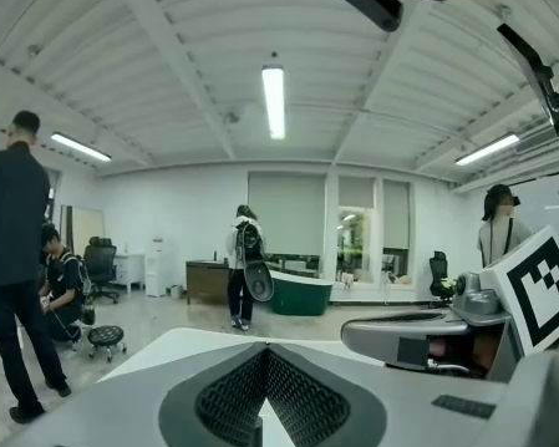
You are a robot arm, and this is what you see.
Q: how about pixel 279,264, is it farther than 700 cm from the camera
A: No
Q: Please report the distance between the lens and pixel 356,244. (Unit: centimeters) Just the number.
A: 360.5
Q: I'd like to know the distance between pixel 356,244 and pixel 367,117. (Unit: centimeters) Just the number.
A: 224.9
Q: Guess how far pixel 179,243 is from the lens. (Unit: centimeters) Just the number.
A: 354.9
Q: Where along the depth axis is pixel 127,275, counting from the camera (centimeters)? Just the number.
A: 297.5
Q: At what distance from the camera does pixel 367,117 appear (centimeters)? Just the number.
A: 244.9
